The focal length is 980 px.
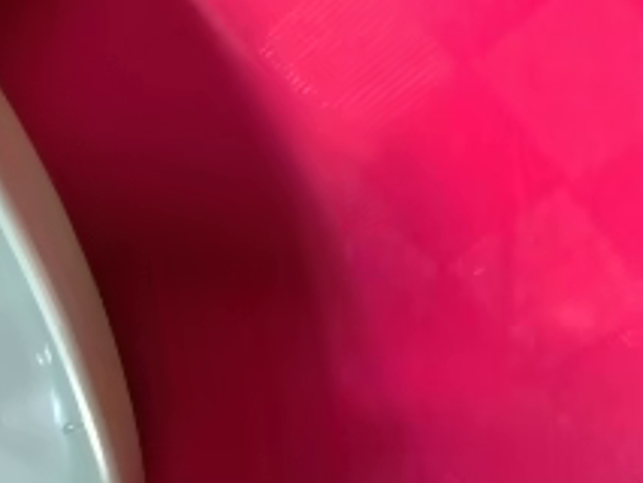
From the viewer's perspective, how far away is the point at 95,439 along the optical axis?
0.094m

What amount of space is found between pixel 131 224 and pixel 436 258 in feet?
0.094

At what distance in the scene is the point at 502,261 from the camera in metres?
0.088

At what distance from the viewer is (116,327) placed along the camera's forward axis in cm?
9.9

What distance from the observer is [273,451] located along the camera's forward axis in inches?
3.96

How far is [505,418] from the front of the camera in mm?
94

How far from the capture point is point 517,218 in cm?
8.6

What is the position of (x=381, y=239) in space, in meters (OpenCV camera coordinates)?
(0.005, 0.000, 0.089)

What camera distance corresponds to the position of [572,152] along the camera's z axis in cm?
8.3

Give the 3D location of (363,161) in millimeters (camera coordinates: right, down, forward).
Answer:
(3, -7, 87)

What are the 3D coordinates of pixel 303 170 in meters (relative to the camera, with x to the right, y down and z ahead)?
(-0.002, -0.006, 0.088)

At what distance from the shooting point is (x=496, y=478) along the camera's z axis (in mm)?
96

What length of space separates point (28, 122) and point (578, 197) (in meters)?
0.050

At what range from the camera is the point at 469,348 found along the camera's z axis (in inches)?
3.61

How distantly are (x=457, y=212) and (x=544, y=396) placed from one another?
0.019 meters
